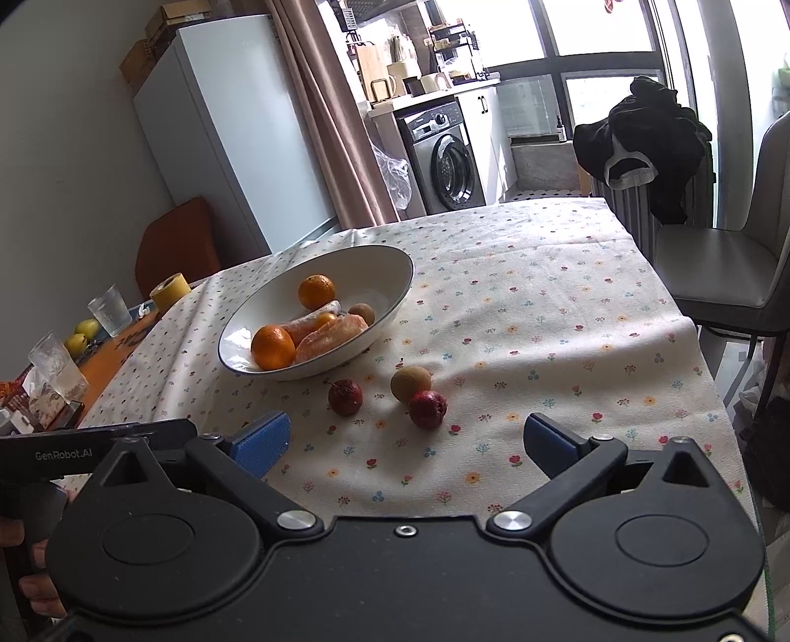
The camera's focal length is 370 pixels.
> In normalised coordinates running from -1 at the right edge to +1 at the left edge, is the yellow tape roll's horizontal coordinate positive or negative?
Positive.
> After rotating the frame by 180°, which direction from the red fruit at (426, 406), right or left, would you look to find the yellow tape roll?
Right.
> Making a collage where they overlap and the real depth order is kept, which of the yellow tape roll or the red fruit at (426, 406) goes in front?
The red fruit.
